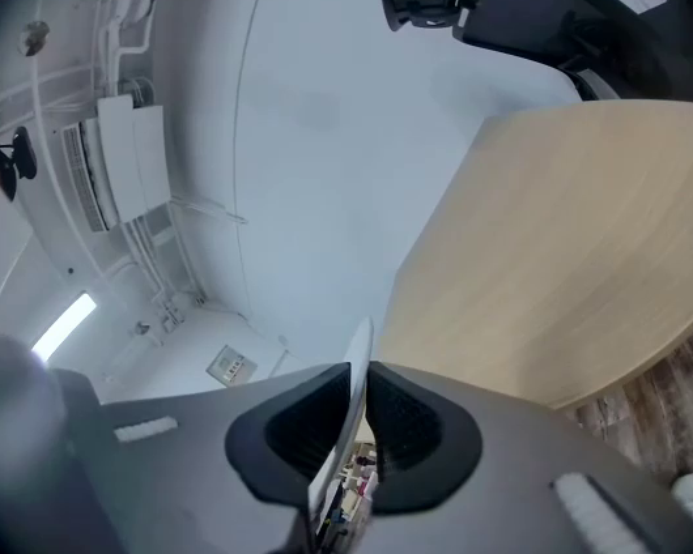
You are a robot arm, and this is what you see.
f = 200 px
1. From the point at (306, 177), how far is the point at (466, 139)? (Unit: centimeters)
approx. 87.0 centimeters
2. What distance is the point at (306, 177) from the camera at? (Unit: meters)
approx. 1.086 meters
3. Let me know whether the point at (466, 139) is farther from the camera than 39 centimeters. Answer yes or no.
yes
